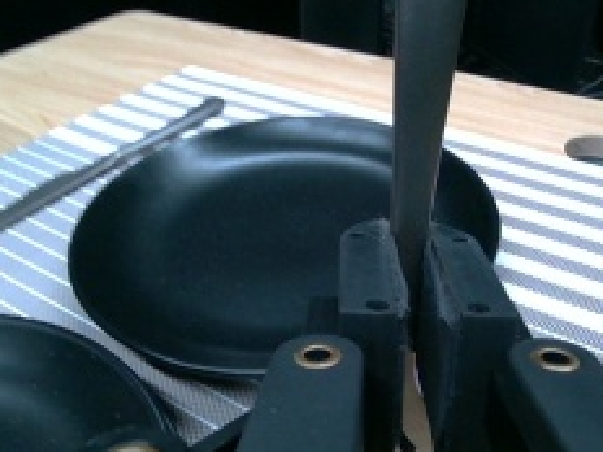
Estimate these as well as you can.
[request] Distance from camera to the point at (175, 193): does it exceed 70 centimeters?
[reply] no
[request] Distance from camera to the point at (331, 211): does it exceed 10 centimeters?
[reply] yes
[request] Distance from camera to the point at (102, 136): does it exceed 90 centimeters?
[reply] no
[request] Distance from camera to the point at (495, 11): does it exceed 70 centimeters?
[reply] yes
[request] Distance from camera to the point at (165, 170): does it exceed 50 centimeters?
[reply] no
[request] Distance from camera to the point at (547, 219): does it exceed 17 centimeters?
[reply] yes
